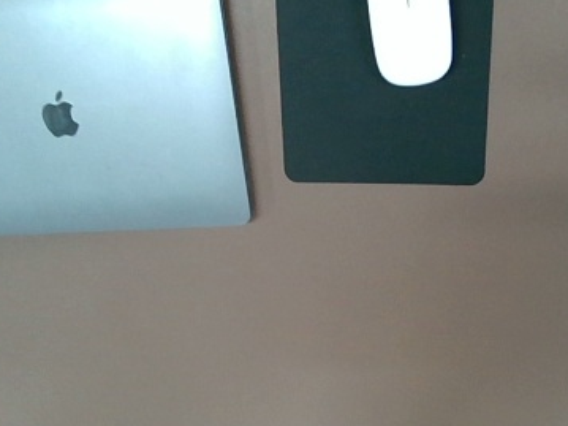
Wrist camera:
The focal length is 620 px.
The surface at (30, 273) appears at a camera distance of 60.3 centimeters.
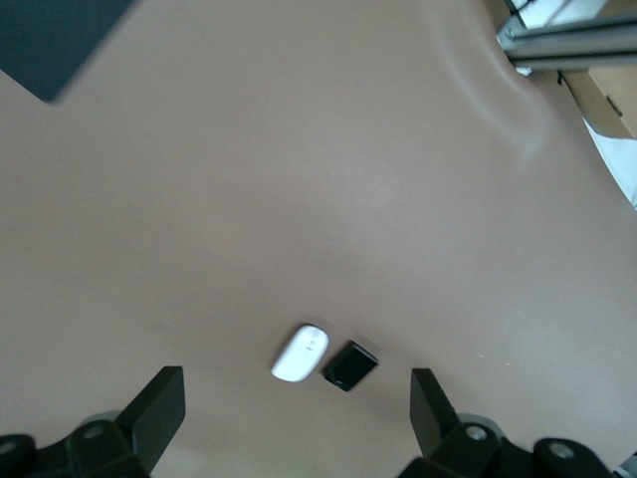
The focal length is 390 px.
The surface at (173, 41) appears at a camera distance of 44.4 centimeters.
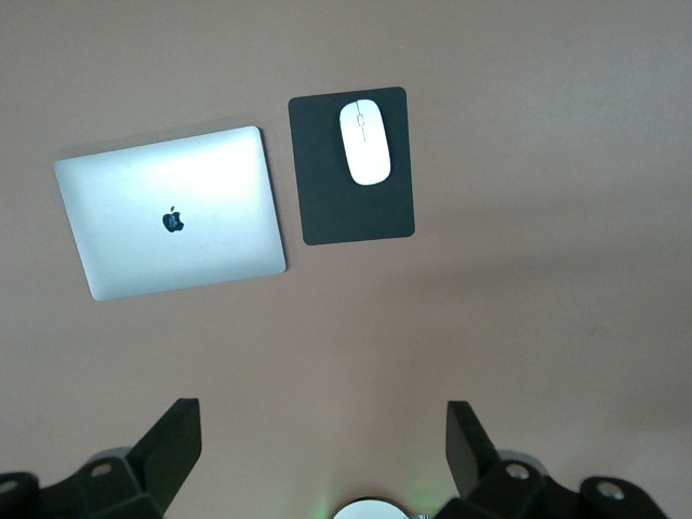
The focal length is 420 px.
The surface at (330, 479) appears at a camera distance of 70.5 centimeters.
